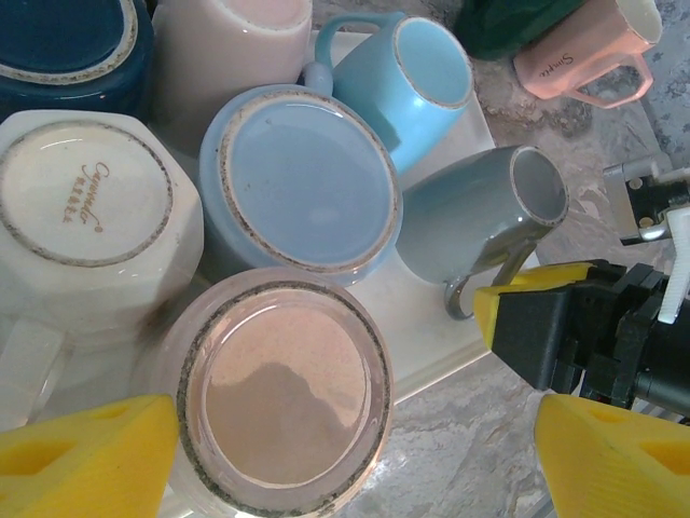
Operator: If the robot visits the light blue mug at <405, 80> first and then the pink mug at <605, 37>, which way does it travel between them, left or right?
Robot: right
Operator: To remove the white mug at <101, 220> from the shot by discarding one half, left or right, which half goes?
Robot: left
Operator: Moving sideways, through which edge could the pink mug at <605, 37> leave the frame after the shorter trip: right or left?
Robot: right
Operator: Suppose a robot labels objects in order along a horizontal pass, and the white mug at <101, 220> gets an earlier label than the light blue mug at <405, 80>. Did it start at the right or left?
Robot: left
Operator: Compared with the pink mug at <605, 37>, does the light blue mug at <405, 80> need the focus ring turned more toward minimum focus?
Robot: yes
